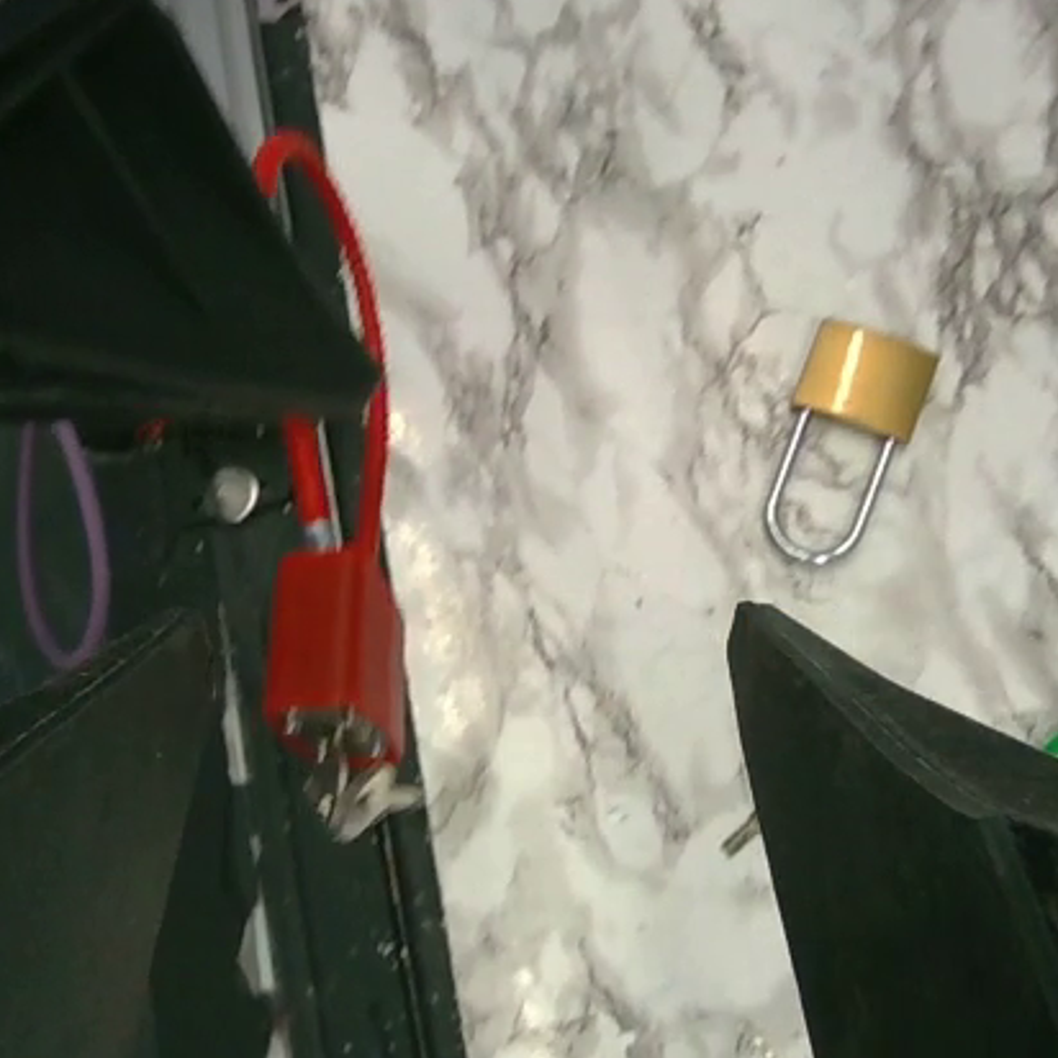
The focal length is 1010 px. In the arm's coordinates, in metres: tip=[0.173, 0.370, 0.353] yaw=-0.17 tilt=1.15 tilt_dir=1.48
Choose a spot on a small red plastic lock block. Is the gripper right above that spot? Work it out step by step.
Small red plastic lock block: pixel (335, 638)
Spot straight below the gripper: (625, 721)
Gap right in the picture ≈ -0.028 m
Gap up in the picture ≈ 0.001 m
Picture right, in the arm's axes = (cos(yaw), sin(yaw)) = (cos(-0.17), sin(-0.17)) = (0.986, -0.169)
Picture up, in the arm's axes = (-sin(yaw), cos(yaw)) = (0.169, 0.986)
Move = gap right * picture right + gap up * picture up = -0.028 * (0.986, -0.169) + 0.001 * (0.169, 0.986) = (-0.027, 0.006) m
Goal = tip + move = (0.173, 0.370) + (-0.027, 0.006) = (0.146, 0.376) m
Distance to move = sqrt((-0.027)^2 + 0.006^2) = 0.028 m
Lined up (within 0.02 m)? 0.028 >= 0.02, so no
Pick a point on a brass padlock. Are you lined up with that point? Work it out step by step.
Brass padlock: pixel (866, 381)
Spot straight below the gripper: (625, 721)
Gap right in the picture ≈ 0.120 m
Gap up in the picture ≈ 0.150 m
Picture right, in the arm's axes = (cos(yaw), sin(yaw)) = (cos(-0.17), sin(-0.17)) = (0.986, -0.169)
Picture up, in the arm's axes = (-sin(yaw), cos(yaw)) = (0.169, 0.986)
Move = gap right * picture right + gap up * picture up = 0.120 * (0.986, -0.169) + 0.150 * (0.169, 0.986) = (0.144, 0.128) m
Goal = tip + move = (0.173, 0.370) + (0.144, 0.128) = (0.317, 0.498) m
Distance to move = sqrt(0.144^2 + 0.128^2) = 0.193 m
Lined up (within 0.02 m)? 0.193 >= 0.02, so no
